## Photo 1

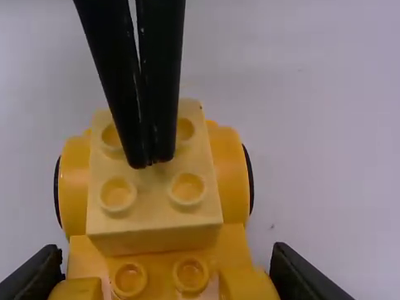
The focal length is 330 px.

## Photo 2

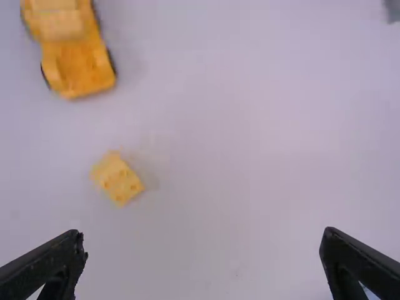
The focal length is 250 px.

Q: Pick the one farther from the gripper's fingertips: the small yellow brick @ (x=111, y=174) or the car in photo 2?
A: The car.
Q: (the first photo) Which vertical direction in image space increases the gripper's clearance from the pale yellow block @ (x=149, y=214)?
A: Down.
